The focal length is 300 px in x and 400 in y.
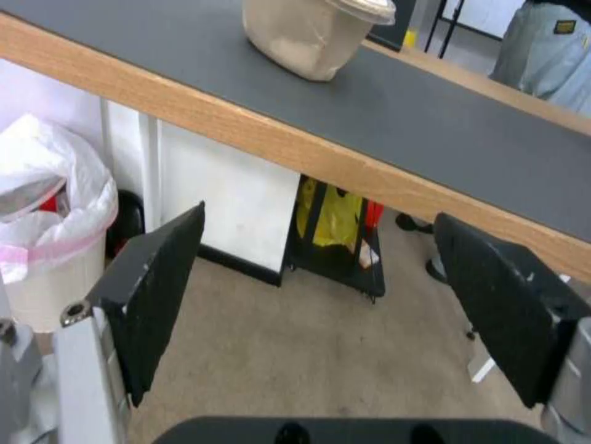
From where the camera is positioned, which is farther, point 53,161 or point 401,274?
point 401,274

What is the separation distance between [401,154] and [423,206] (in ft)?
0.121

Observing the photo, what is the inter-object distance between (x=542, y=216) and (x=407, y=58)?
0.417 metres

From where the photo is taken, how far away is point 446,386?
1.110 meters

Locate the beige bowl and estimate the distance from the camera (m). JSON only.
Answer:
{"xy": [314, 33], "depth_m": 0.261}

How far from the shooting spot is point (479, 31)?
236.3 cm

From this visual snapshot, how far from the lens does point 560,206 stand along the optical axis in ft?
0.835

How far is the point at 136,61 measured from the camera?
220 millimetres

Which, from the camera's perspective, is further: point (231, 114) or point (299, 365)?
point (299, 365)

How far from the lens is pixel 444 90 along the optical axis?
452mm

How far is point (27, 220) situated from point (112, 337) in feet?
2.667

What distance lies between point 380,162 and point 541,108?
638 mm

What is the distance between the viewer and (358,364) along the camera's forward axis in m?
1.074

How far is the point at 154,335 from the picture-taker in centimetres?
9.1

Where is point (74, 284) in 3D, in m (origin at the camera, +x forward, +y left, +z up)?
(0.791, 0.578, -0.118)

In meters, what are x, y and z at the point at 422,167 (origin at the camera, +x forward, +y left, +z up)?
(0.235, -0.100, 0.034)

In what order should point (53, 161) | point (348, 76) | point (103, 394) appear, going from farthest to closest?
1. point (53, 161)
2. point (348, 76)
3. point (103, 394)

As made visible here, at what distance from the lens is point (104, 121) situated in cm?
98.2
